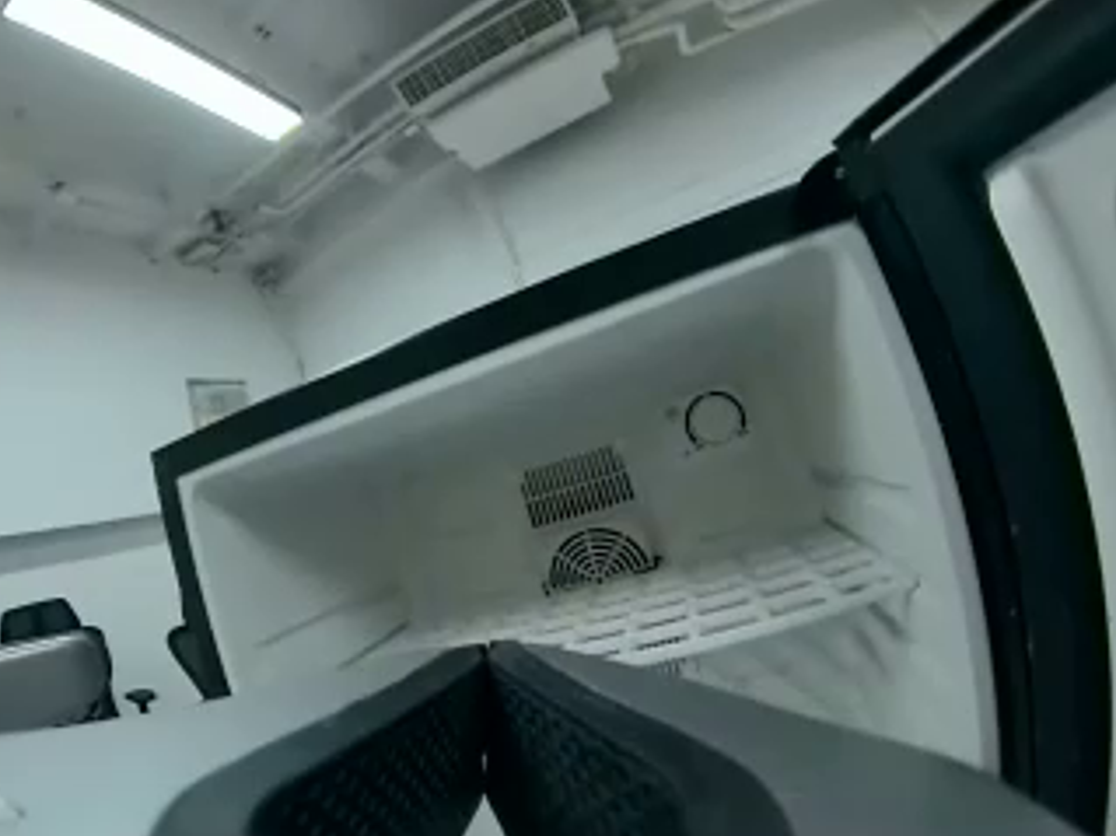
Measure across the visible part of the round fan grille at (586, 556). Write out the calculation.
True span ≈ 7.5 cm
Edges: (549, 565), (641, 545)
Span in the image = sqrt((641 - 549)^2 + (565 - 545)^2) = 94 px
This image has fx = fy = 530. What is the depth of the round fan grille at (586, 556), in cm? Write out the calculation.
Distance from the camera = focal length * true span / span in the image = 530 * 7.5 / 94 = 42.3 cm
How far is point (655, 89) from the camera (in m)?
2.54
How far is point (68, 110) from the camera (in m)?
1.90
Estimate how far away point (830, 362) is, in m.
0.24
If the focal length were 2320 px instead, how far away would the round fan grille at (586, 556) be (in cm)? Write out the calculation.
Distance from the camera = focal length * true span / span in the image = 2320 * 7.5 / 94 = 185.1 cm
